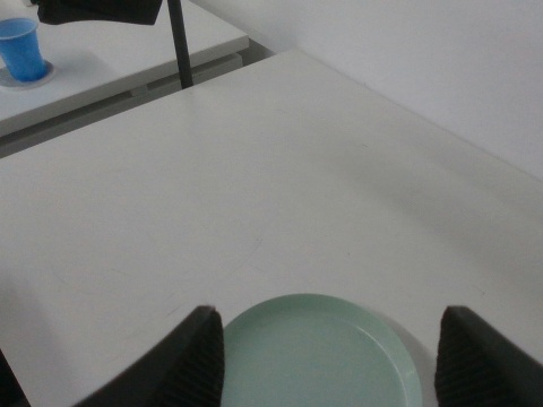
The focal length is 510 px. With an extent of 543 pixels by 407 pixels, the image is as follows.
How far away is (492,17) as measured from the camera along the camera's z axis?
601 mm

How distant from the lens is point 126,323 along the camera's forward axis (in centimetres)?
51.0

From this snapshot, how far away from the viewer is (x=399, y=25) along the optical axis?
716mm

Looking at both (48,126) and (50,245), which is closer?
(50,245)

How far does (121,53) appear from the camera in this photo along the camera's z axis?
0.894 meters

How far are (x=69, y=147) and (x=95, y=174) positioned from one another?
8.0cm

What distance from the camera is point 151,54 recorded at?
2.918ft

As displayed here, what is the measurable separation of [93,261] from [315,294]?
24.8cm

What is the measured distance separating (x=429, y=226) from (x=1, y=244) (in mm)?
482

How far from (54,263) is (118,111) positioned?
37.0cm

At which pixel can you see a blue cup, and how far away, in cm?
[18, 48], 80.0 cm

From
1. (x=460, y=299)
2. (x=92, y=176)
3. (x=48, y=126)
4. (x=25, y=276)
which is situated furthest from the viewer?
(x=48, y=126)

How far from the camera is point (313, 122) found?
73.4cm

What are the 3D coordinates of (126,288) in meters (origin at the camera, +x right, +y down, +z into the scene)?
(-0.149, 0.088, 0.541)

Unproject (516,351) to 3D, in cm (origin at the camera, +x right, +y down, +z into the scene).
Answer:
(4.4, 2.7, 9.1)

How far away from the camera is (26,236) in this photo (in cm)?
60.5

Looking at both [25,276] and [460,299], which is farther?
[25,276]

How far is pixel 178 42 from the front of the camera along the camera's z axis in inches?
30.55
